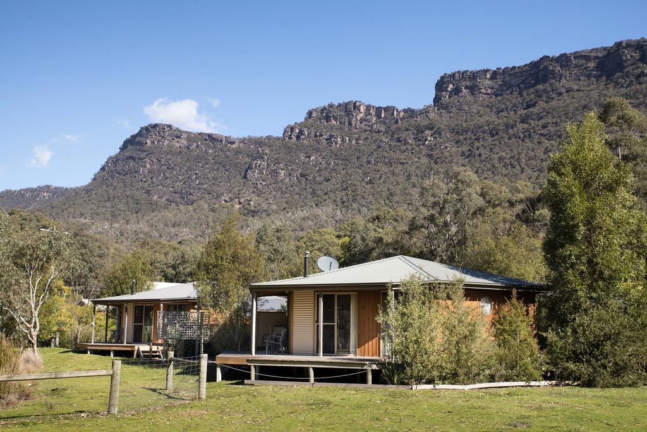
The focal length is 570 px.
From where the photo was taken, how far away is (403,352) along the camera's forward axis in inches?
551

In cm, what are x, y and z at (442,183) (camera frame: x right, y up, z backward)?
(893, 244, -4284)

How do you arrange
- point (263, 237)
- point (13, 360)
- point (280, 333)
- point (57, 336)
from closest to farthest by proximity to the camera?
point (13, 360)
point (280, 333)
point (57, 336)
point (263, 237)

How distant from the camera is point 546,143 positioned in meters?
70.0

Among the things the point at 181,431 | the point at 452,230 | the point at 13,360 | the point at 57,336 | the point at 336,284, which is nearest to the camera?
the point at 181,431

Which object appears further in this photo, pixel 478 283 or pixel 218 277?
pixel 218 277

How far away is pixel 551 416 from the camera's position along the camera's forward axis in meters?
10.2

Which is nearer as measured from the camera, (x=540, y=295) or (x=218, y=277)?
(x=540, y=295)

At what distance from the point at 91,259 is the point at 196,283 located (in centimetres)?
4323

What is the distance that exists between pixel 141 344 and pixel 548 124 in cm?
6421

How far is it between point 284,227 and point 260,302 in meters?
38.5

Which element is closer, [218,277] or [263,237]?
[218,277]

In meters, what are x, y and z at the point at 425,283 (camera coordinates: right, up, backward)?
(2.71, -1.79, -15.18)

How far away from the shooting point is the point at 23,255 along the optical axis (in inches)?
956

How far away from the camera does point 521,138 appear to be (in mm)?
77125

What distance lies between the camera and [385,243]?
150ft

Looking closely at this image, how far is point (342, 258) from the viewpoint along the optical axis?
5794 centimetres

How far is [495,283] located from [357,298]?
4.02 meters

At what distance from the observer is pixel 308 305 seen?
1762cm

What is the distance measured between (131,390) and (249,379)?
3197mm

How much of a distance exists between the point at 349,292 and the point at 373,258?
2932cm

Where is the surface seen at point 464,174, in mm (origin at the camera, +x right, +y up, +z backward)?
(10081, 2968, -41000)

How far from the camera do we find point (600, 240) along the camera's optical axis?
16219mm
